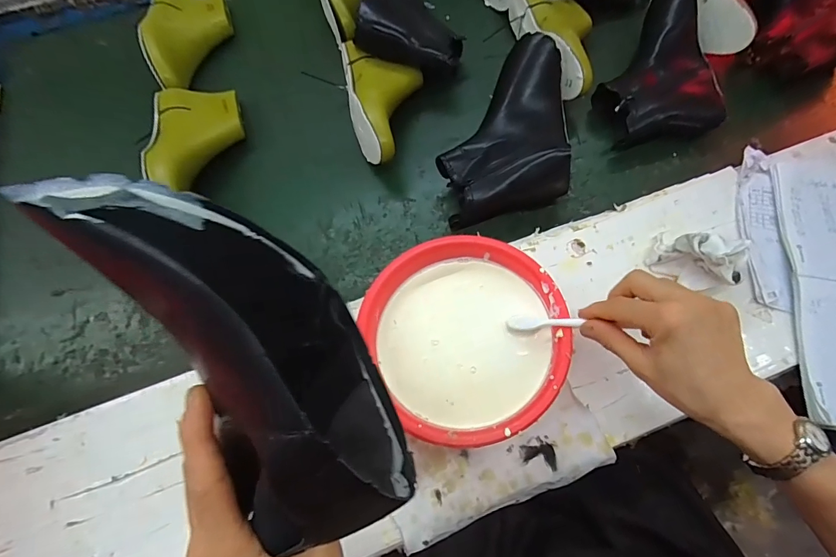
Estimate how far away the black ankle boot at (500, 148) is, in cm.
55.3
